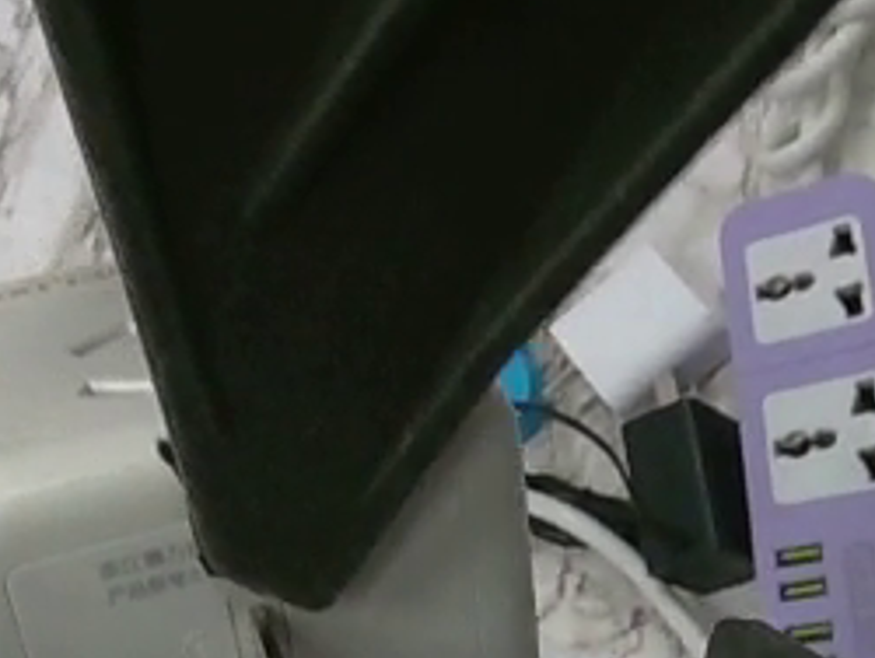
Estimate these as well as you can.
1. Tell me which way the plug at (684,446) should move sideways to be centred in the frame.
left
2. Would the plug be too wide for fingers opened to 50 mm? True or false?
false
